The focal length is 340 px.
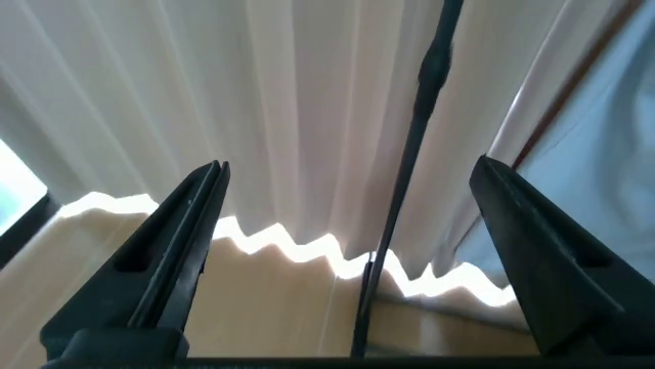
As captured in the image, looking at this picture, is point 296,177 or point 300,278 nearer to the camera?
point 296,177

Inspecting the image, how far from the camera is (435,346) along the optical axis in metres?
0.946

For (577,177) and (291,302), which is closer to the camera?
(577,177)

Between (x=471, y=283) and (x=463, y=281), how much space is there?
25mm

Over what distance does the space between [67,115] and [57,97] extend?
0.213 ft

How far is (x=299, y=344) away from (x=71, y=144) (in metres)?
0.942

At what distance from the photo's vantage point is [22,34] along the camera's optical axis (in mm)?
728

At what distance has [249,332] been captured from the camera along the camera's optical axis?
0.993 m

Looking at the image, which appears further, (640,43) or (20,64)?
(20,64)

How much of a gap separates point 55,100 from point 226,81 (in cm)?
55.2

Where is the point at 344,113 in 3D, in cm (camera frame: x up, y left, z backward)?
(14.5, -4.2, -69.7)

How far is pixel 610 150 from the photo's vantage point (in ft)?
1.691

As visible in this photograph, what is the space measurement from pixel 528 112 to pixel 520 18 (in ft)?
0.533

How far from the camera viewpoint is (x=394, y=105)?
638 millimetres

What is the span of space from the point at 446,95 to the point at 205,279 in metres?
0.928

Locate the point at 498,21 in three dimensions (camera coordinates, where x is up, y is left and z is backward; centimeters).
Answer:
(24.3, -26.3, -49.8)

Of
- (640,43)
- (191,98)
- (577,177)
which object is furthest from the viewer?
(191,98)

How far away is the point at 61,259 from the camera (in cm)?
117.1

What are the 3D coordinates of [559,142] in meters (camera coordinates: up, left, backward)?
(0.068, -0.407, -0.570)

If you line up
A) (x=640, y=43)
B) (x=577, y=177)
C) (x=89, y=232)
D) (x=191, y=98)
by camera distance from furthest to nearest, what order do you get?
(x=89, y=232) > (x=191, y=98) > (x=577, y=177) > (x=640, y=43)

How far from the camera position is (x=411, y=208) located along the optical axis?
0.886 meters

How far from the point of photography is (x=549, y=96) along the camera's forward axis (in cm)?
53.6

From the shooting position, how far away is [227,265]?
1.132 meters
